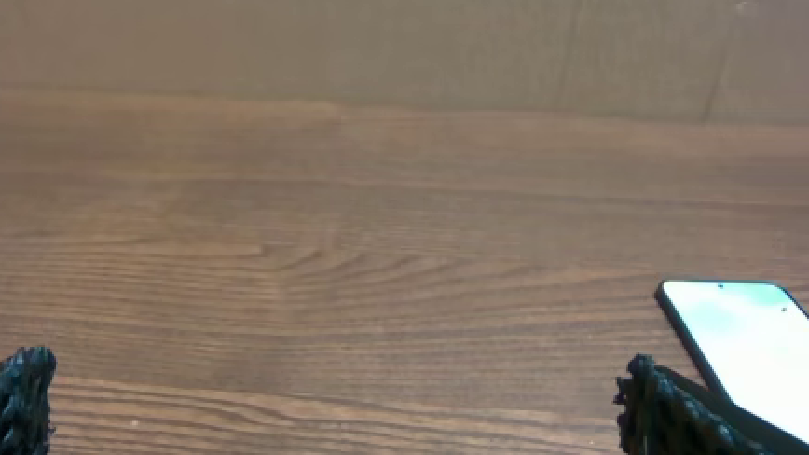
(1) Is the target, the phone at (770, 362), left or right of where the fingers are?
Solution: right
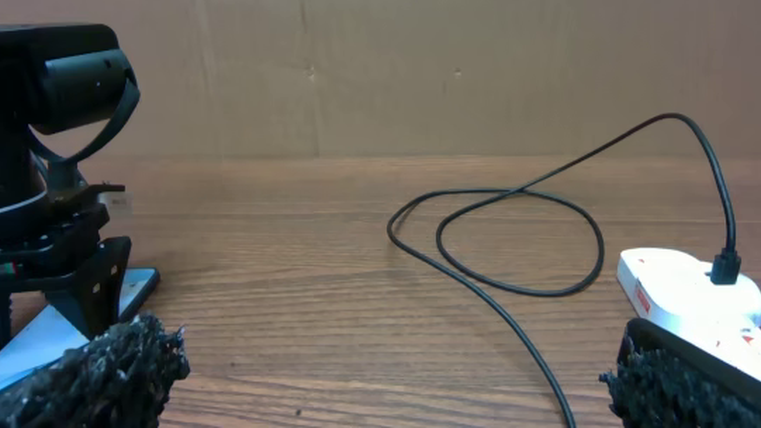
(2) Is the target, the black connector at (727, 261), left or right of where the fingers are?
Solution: right
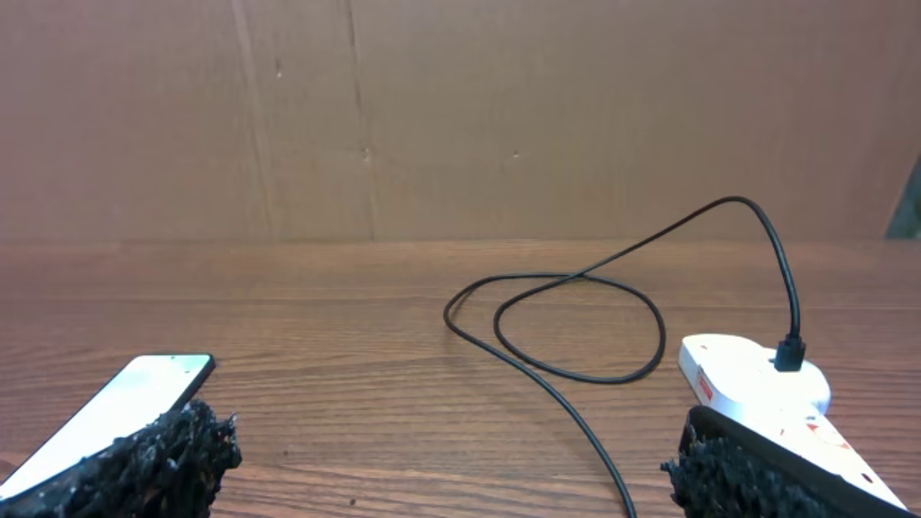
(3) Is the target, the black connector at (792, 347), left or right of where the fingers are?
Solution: right
